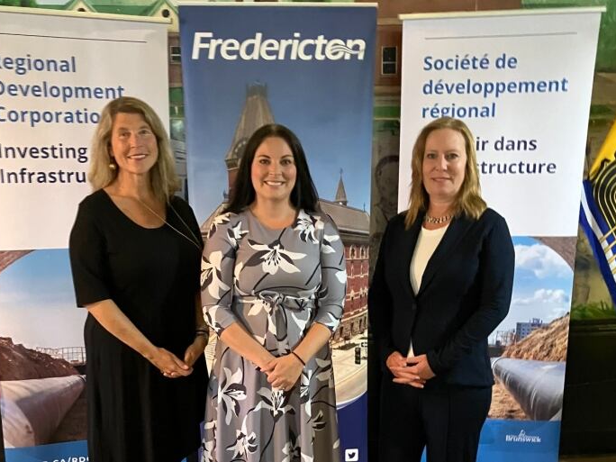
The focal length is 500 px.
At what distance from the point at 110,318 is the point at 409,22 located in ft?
5.90

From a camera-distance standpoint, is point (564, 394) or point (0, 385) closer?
point (0, 385)

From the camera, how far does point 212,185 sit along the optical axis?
7.60 feet

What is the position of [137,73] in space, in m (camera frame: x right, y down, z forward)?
(-0.77, -0.71, 2.23)

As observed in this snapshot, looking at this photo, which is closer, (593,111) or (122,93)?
(122,93)

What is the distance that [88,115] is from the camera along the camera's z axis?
7.32ft

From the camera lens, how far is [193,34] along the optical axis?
7.23ft

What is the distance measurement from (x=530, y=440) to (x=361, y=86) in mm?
2009

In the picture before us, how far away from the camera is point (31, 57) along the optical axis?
2145mm

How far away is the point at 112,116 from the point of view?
200cm

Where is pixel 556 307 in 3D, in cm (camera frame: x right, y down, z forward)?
(124, 38, 253)

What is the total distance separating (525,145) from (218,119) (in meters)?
1.44

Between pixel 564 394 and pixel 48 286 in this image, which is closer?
pixel 48 286

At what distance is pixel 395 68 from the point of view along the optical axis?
8.21 feet

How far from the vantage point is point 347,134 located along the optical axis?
7.68 feet

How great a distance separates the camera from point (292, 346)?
5.89 feet

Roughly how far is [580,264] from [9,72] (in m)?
3.04

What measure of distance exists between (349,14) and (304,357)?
59.0 inches

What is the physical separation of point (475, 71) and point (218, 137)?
122cm

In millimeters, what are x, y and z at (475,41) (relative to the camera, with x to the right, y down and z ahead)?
(767, -865, 2303)

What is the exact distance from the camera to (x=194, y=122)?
227cm
